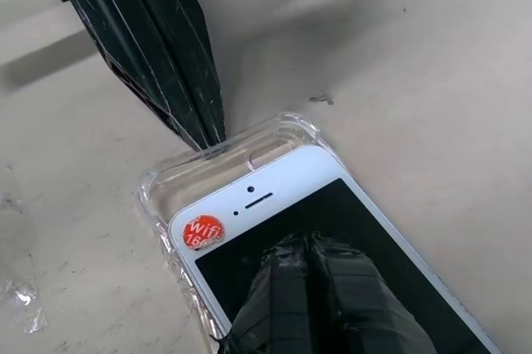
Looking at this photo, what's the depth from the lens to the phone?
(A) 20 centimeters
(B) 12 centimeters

B

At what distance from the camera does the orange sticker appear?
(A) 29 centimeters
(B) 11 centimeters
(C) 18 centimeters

B

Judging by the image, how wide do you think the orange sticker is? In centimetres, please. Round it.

1 centimeter

